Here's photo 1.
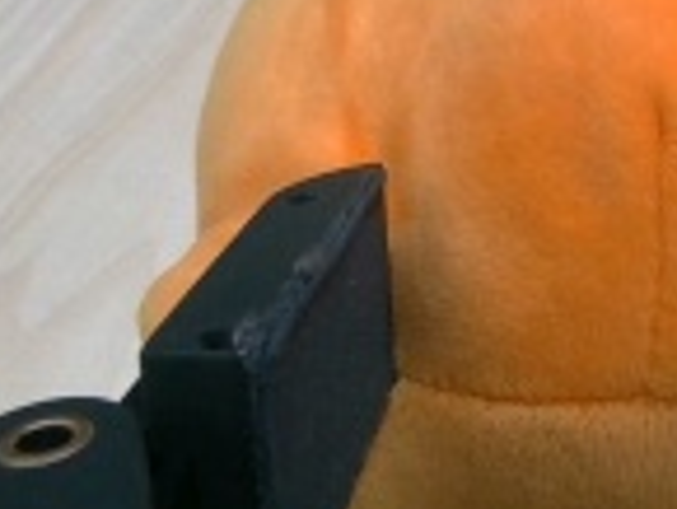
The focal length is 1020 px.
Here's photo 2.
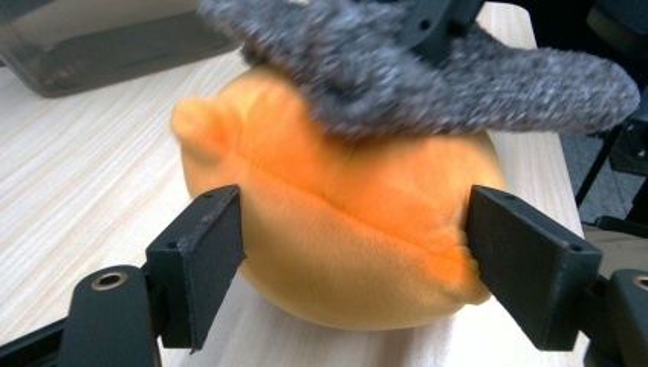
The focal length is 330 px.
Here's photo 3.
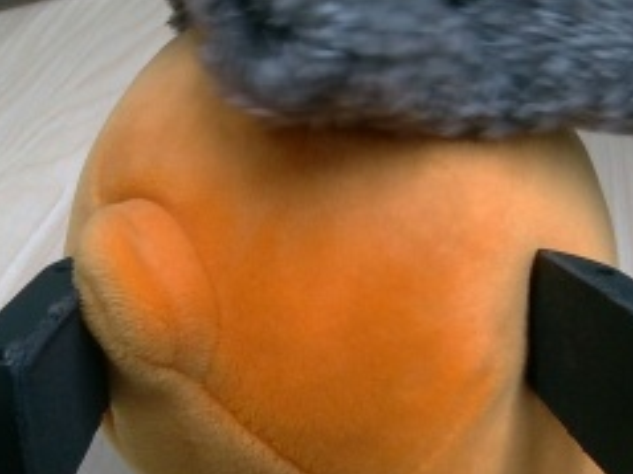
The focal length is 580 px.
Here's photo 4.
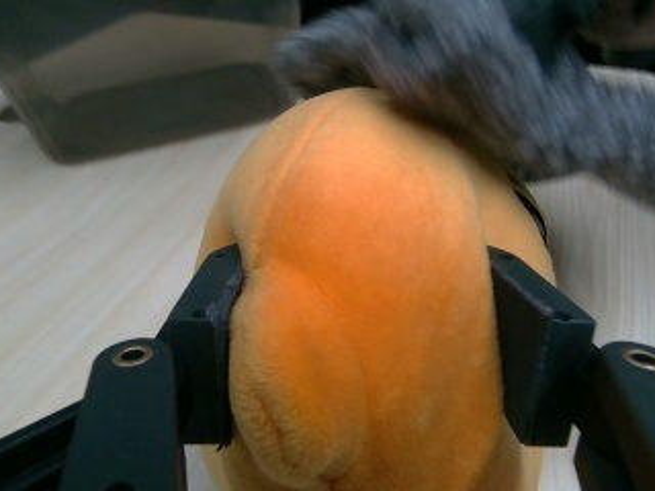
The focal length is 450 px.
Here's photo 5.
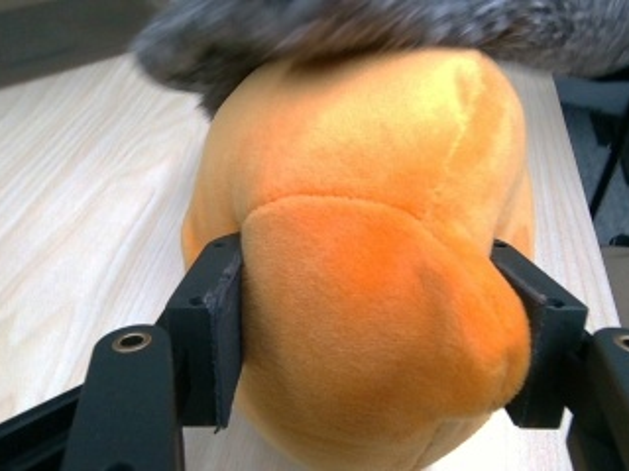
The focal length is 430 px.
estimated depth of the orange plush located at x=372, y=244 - 0.075 m
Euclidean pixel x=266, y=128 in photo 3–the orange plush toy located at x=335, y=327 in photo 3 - 0.028 m
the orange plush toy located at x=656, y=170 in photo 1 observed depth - 0.084 m
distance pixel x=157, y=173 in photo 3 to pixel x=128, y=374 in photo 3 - 0.029 m
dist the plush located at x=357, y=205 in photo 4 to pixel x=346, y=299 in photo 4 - 0.017 m
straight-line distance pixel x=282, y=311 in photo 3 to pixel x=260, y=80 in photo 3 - 0.030 m
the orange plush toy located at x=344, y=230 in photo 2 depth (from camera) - 0.098 m
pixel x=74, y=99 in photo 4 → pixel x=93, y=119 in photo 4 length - 0.018 m
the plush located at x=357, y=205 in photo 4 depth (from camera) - 0.081 m
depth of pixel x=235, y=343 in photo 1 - 0.071 m
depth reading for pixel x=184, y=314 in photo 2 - 0.066 m
